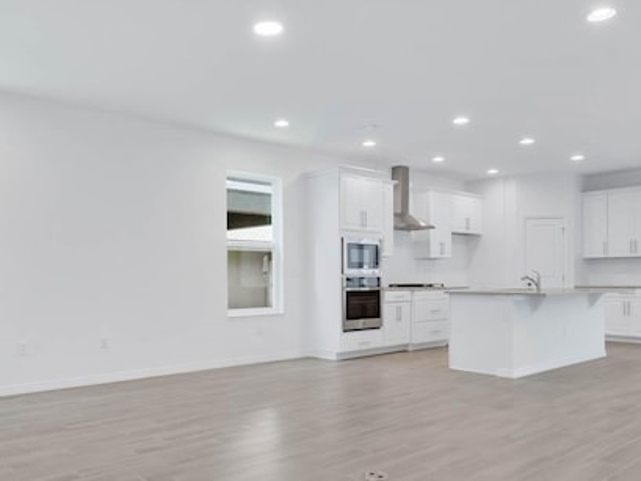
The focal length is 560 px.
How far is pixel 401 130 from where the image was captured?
6717mm

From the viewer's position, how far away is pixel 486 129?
6761 millimetres

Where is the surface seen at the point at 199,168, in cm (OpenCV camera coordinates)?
(-140, -82, 645)

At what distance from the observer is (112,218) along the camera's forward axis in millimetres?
5617

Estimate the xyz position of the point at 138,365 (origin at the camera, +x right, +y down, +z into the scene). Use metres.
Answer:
(-1.91, 1.32, 5.71)

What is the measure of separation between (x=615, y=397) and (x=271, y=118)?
420 centimetres

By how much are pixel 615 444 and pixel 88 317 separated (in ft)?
14.8

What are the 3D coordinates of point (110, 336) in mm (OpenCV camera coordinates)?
(-2136, 969, 5518)

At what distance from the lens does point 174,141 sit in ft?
20.4

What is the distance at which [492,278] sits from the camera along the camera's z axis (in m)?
10.1

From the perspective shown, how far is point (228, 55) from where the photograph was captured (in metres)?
4.30

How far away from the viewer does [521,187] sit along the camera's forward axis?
995 centimetres

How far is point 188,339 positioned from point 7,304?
1.95m

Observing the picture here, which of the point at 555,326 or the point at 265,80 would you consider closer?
the point at 265,80

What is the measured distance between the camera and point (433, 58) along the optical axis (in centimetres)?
450

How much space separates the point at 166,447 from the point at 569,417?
2967 mm

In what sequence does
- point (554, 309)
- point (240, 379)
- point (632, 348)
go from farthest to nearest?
point (632, 348)
point (554, 309)
point (240, 379)

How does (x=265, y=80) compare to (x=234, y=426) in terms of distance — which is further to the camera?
(x=265, y=80)

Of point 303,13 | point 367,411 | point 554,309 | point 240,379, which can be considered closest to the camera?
point 303,13

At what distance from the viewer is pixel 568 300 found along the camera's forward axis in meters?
7.04

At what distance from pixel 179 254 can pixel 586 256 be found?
23.5 feet

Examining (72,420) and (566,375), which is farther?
(566,375)

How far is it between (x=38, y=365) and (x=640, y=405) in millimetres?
5250
